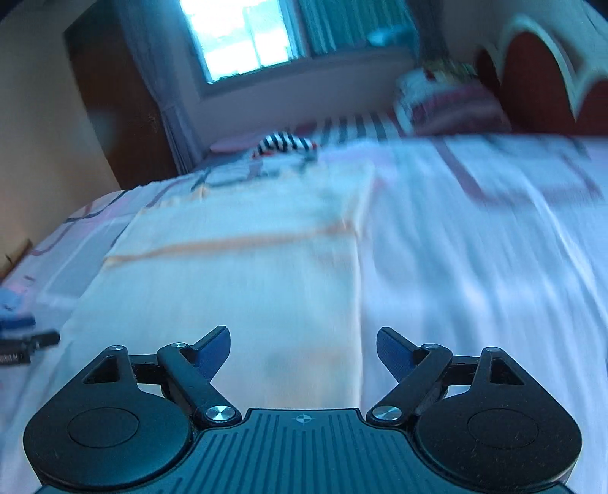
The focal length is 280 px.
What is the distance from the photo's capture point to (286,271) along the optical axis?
0.255m

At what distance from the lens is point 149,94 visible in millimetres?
1709

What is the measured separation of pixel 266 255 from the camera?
0.280m

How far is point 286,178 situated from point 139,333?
0.301 meters

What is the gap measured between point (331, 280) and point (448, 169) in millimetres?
261

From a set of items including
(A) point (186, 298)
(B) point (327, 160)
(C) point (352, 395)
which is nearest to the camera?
(C) point (352, 395)

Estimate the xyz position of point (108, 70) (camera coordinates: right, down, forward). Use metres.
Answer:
(-1.639, -1.621, 1.542)

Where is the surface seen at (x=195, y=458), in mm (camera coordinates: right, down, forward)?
(-20, 36, 40)

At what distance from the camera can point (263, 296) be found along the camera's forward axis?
0.238 m

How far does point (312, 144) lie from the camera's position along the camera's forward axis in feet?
3.293

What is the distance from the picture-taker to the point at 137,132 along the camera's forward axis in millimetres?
1960

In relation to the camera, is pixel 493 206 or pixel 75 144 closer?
pixel 493 206

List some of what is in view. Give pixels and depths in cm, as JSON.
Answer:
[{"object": "black-and-white striped garment", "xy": [285, 143], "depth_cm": 96.3}]

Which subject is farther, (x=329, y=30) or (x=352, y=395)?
(x=329, y=30)

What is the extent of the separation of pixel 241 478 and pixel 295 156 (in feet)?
1.731

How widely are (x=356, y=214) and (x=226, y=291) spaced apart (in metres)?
0.156

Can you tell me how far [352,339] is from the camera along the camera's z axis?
0.611 feet

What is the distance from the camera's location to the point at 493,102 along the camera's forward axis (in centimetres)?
92.6
